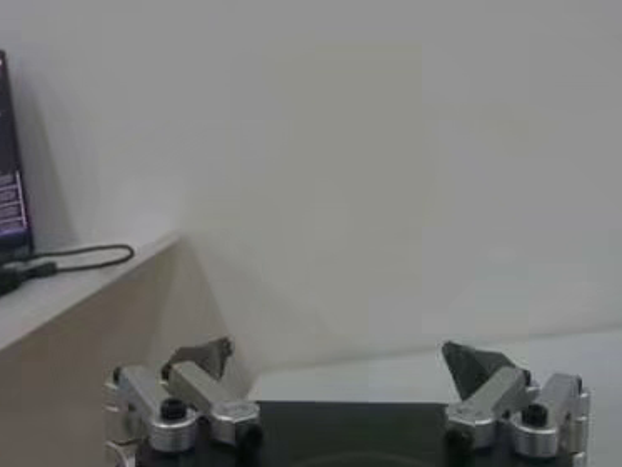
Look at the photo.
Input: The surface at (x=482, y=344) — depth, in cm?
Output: About 64.4cm
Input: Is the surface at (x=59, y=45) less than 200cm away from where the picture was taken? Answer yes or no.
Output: Yes
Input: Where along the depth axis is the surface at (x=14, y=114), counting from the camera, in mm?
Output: About 690mm
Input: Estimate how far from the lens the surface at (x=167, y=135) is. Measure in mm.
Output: About 683mm
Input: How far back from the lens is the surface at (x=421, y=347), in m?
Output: About 0.663m
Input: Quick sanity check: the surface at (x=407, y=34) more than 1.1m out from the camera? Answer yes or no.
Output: No
